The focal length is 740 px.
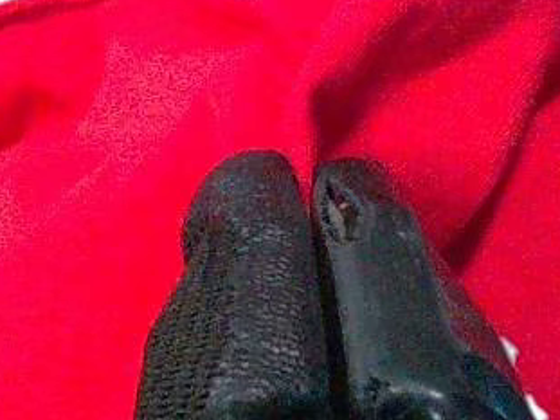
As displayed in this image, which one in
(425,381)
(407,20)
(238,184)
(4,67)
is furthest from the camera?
(4,67)

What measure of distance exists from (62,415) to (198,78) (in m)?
0.058

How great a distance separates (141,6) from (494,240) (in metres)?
0.083

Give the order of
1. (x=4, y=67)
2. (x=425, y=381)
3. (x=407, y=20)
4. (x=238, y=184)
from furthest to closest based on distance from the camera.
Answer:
(x=4, y=67)
(x=407, y=20)
(x=238, y=184)
(x=425, y=381)

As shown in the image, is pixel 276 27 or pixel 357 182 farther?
pixel 276 27

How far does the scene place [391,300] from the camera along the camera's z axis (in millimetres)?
67

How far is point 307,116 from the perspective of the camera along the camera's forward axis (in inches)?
3.92

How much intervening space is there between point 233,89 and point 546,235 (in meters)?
0.055

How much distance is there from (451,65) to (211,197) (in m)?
0.049

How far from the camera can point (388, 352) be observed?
6.3cm

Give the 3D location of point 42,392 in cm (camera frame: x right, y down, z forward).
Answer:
(-3.4, 2.6, 10.4)

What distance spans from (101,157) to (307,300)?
71mm

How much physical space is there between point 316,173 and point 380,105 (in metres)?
0.021

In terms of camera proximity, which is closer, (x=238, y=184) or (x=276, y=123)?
(x=238, y=184)

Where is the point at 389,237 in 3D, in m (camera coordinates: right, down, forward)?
(0.011, 0.003, 0.074)

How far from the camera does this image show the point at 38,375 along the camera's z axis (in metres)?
0.105

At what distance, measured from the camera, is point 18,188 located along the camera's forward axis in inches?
4.95

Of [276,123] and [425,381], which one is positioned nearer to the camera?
[425,381]

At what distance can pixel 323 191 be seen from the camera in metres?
0.087

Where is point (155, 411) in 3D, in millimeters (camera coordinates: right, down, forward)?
(-10, 17, 62)

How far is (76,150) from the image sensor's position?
0.438 feet

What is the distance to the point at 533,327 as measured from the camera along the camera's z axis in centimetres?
11.2

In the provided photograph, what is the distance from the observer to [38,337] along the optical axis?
0.108 meters
